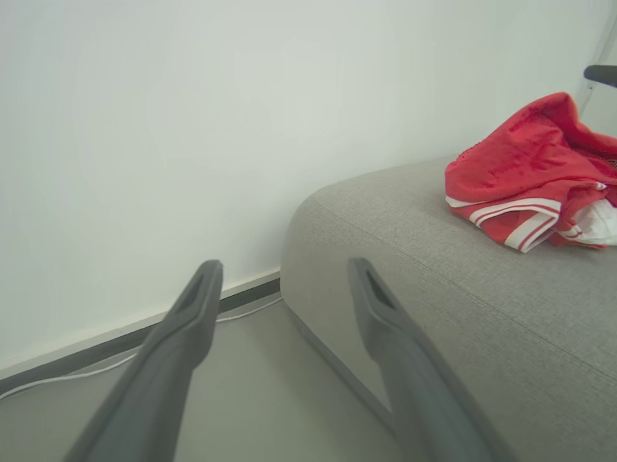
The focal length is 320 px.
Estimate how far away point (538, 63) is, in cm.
101.7
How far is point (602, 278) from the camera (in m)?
0.318
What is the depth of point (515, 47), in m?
0.898
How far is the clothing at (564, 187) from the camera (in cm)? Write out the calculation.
True size ≈ 15.4 cm
Edge pixels: (519, 251), (602, 135)
Apparent size = √((602 − 519)² + (251 − 135)²) = 143 px
Distance from the camera = focal length × true size / apparent size = 320 × 15.4 / 143 = 34.5 cm
